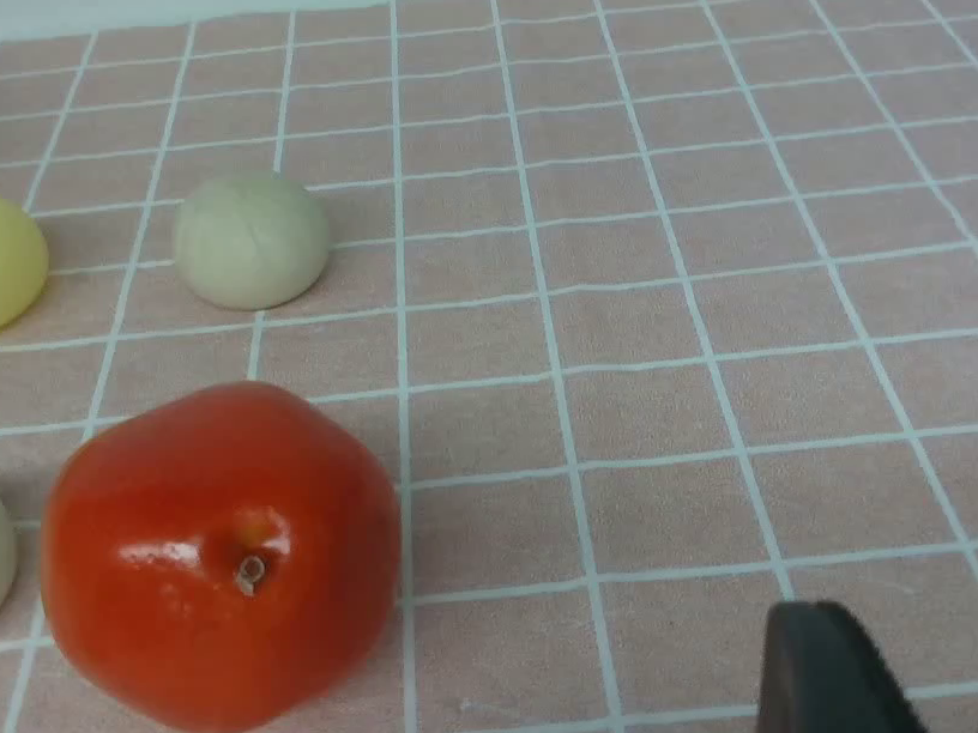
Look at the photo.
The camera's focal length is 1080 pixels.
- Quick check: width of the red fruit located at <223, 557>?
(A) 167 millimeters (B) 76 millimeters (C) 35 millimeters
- B
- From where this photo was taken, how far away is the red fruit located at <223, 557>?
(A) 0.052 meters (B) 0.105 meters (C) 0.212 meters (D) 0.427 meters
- C
